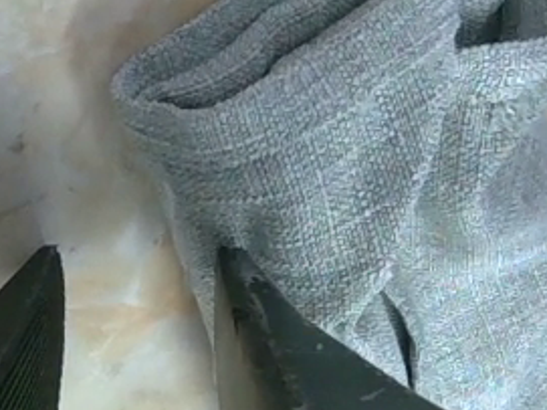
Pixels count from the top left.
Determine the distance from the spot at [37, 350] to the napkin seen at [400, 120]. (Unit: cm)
6.9

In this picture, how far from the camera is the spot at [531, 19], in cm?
16.0

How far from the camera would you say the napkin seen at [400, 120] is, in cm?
14.2

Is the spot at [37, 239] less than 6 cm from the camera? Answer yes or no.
no

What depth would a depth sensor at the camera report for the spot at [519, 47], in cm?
14.7

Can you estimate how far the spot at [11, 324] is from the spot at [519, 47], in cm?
9.2

